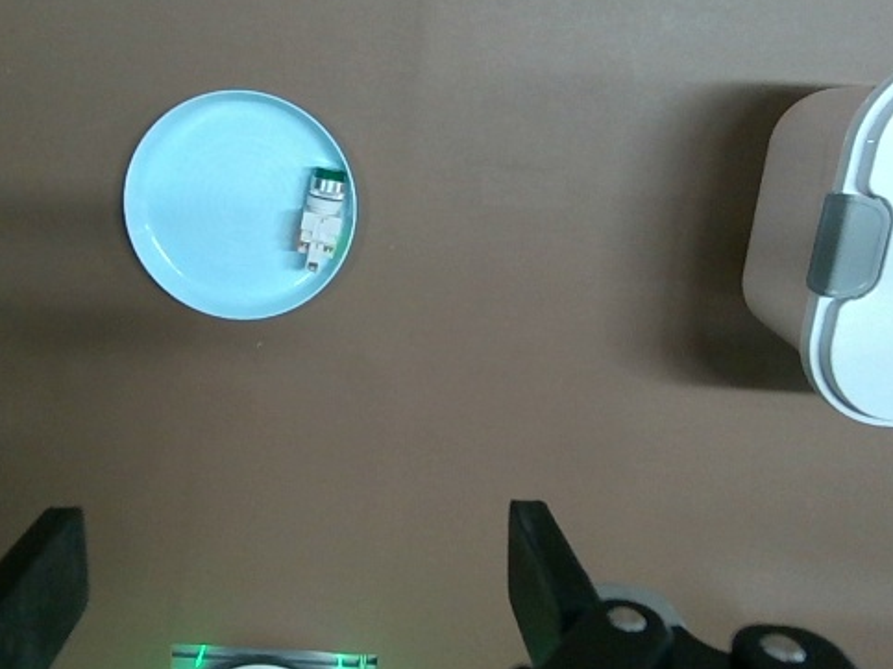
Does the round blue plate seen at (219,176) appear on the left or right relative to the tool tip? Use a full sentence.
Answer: Relative to the gripper, the round blue plate seen at (219,176) is on the left.
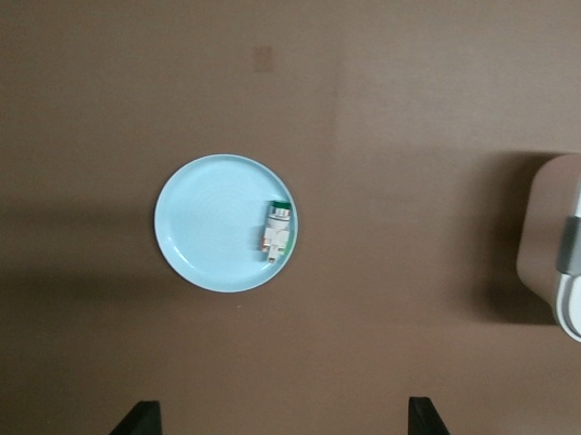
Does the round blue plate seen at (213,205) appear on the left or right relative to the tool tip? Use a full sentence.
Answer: Relative to the gripper, the round blue plate seen at (213,205) is on the left.
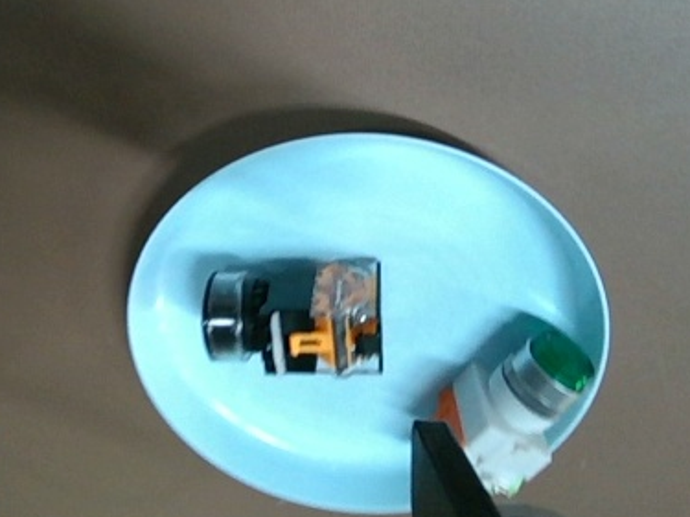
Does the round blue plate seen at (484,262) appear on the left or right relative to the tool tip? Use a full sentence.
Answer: Relative to the gripper, the round blue plate seen at (484,262) is on the right.
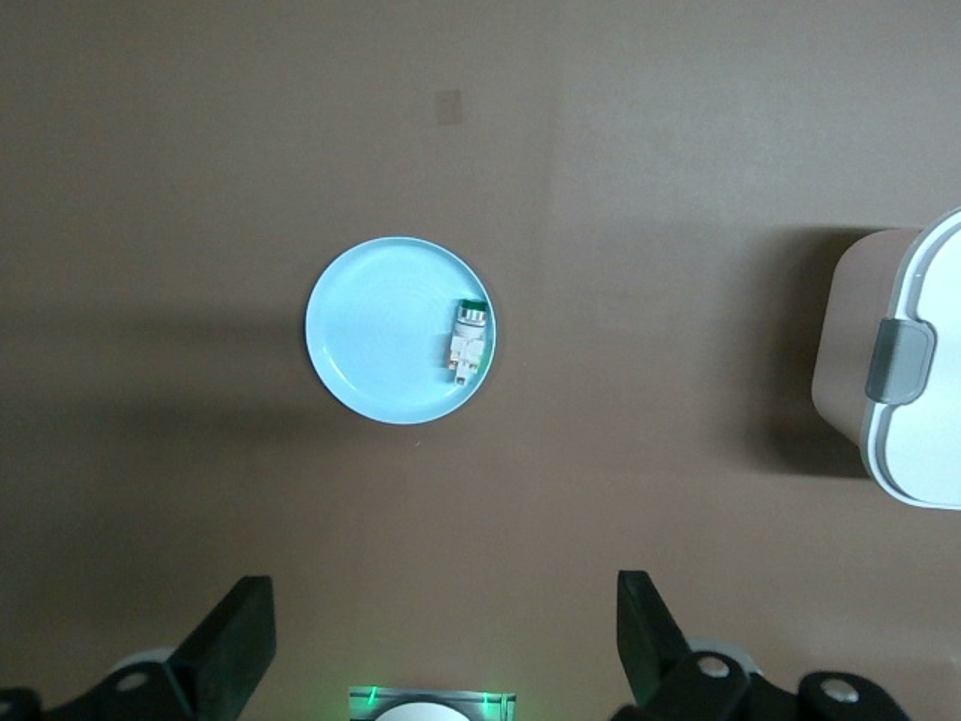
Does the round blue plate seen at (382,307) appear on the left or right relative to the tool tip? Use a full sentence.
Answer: Relative to the gripper, the round blue plate seen at (382,307) is on the left.
